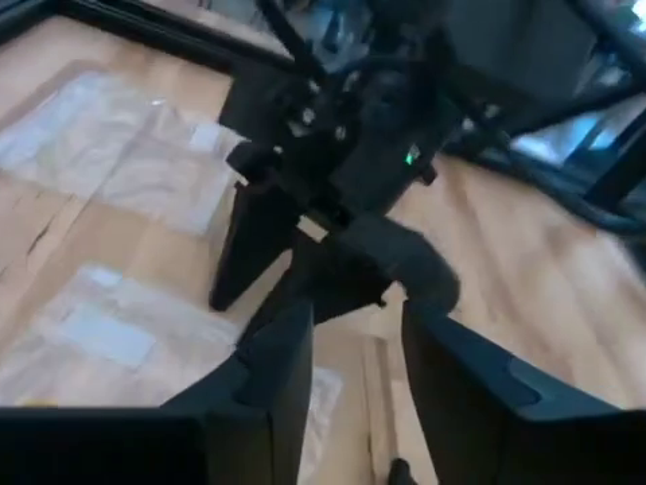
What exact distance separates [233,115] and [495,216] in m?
0.372

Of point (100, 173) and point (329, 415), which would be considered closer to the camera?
point (329, 415)

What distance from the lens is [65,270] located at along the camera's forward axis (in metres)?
0.249

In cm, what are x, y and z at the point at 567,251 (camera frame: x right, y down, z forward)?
(27.9, 1.0, 49.7)

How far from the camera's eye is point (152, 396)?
0.216 metres

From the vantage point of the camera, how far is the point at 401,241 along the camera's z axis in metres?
0.169

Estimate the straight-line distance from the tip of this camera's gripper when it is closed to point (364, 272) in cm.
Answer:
9.7

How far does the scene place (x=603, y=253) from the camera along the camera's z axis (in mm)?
526

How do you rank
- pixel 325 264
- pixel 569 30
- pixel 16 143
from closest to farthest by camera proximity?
pixel 569 30, pixel 325 264, pixel 16 143

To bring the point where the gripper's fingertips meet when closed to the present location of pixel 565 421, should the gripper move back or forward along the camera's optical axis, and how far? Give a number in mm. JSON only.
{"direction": "back", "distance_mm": 61}

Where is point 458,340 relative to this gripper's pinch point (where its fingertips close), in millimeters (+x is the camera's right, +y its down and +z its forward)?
(16, -2, -28)

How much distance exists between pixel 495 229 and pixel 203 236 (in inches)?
12.43

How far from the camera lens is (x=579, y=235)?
53.8cm

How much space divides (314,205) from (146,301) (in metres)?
0.115

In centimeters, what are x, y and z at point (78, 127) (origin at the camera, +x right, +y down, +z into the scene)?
(-19.3, -9.1, 34.1)

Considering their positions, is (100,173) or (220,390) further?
(100,173)

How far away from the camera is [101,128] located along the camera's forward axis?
0.351 m

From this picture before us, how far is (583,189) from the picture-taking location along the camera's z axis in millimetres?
613

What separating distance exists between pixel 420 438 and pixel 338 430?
2.08 inches

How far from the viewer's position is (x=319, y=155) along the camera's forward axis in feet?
0.731

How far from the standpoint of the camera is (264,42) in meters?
0.575

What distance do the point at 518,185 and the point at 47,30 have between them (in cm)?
57.1

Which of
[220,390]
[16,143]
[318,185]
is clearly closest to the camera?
[220,390]

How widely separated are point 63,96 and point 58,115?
30 mm

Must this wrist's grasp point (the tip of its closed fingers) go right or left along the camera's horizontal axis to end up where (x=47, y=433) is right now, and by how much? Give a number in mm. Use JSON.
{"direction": "left", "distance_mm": 31}

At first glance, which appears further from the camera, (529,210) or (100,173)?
(529,210)

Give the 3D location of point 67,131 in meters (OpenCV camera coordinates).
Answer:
(-0.197, -0.086, 0.334)
